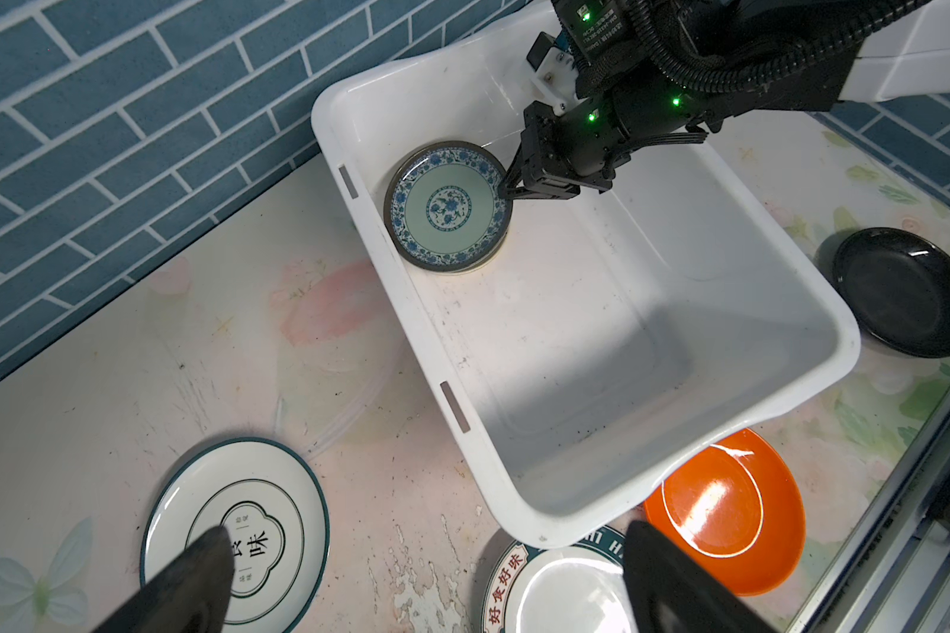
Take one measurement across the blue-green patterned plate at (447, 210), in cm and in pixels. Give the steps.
True size ≈ 14.5 cm
Opposite edges: (434, 144), (459, 270)
Apparent size = √((459 − 434)² + (270 − 144)²) = 128 px
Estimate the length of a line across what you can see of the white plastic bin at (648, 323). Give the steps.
True size ≈ 31.6 cm
Opposite edges: (408, 339), (721, 159)
Apparent size = √((721 − 408)² + (339 − 159)²) = 361 px
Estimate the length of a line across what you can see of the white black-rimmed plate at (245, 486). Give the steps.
True size ≈ 17.8 cm
Opposite edges: (165, 488), (321, 574)
Apparent size = √((321 − 165)² + (574 − 488)²) = 178 px
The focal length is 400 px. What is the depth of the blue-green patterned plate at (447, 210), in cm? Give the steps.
Distance = focal length × true size / apparent size = 400 × 14.5 / 128 = 45.3 cm
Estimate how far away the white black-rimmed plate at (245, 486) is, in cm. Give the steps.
Distance = focal length × true size / apparent size = 400 × 17.8 / 178 = 40.0 cm
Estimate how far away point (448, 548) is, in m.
0.392
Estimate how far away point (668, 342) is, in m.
0.447
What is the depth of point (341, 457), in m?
0.422
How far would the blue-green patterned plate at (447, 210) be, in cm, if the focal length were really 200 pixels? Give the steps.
Distance = focal length × true size / apparent size = 200 × 14.5 / 128 = 22.7 cm
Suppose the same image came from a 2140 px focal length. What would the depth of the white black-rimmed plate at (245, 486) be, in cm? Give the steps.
Distance = focal length × true size / apparent size = 2140 × 17.8 / 178 = 214.0 cm
